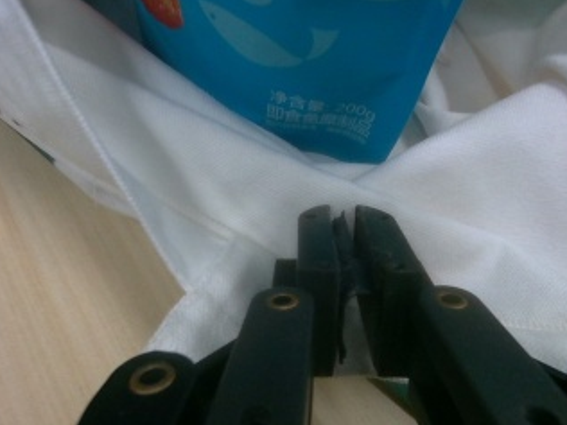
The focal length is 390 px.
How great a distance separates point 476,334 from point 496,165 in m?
0.077

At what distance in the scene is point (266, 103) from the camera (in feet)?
0.377

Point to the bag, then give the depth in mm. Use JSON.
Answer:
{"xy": [463, 230], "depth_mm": 116}

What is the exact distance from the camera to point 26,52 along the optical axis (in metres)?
0.110

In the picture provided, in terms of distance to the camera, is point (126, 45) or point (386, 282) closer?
point (386, 282)

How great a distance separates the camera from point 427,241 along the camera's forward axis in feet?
0.375

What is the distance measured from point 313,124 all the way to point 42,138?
0.275 feet

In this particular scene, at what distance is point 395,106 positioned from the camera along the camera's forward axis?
0.396ft

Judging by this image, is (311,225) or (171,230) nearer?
(311,225)

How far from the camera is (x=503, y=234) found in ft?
0.386

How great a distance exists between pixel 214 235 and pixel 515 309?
3.49 inches

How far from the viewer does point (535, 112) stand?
0.123 metres

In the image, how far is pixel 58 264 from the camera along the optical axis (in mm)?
133

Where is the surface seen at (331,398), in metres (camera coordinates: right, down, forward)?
(0.015, 0.057, 0.118)

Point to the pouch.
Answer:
[313, 69]

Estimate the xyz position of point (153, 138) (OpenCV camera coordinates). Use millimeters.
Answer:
(-39, -22, 120)

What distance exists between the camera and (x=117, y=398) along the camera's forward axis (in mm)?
54

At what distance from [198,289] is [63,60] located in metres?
0.080

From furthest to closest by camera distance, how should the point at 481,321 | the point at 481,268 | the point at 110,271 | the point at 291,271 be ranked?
1. the point at 110,271
2. the point at 481,268
3. the point at 291,271
4. the point at 481,321
